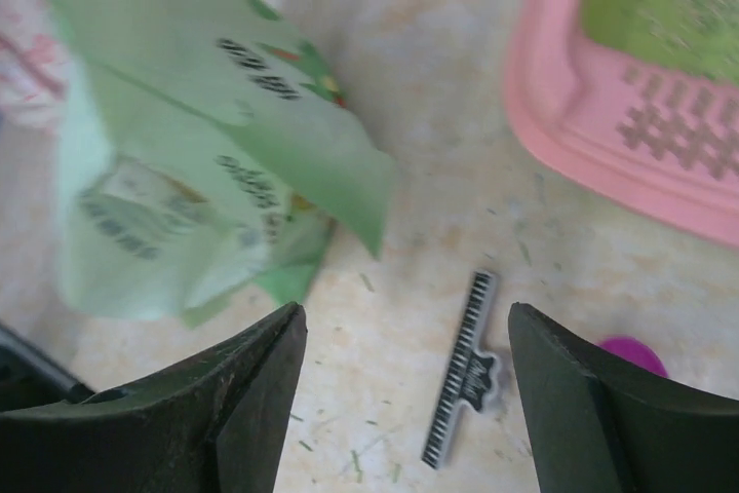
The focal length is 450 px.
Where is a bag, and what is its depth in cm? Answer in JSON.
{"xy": [218, 153], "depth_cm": 20.1}
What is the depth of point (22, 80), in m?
0.480
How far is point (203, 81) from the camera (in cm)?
21.0
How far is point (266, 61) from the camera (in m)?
0.263
